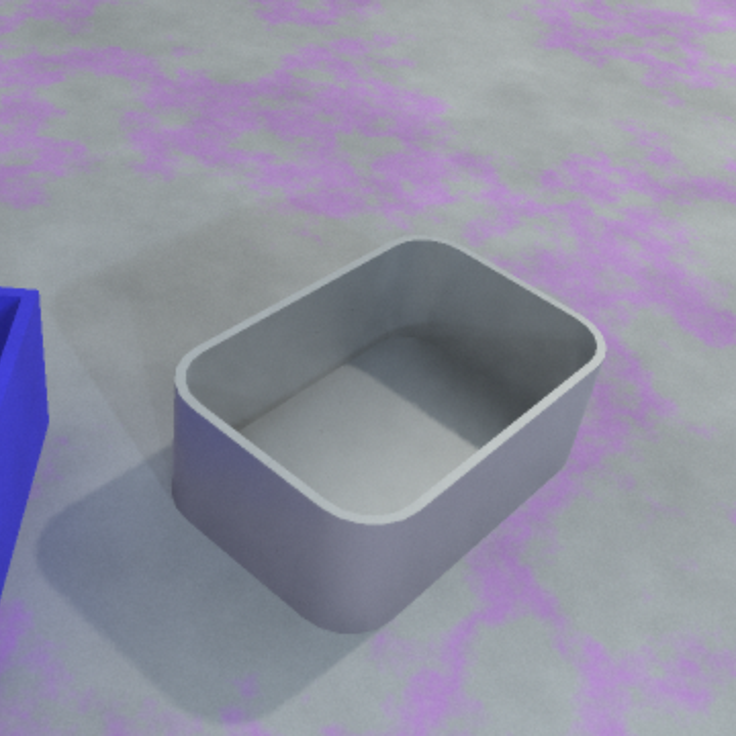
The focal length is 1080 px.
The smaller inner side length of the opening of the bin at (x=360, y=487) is 2.8 inches.
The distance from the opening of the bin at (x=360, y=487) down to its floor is 1.5 inches.
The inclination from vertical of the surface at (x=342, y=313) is 0°.
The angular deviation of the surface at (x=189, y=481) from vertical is 0°.
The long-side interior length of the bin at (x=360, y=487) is 4.2 inches.
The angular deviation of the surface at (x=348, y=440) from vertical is 90°.
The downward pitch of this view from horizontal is 40°.
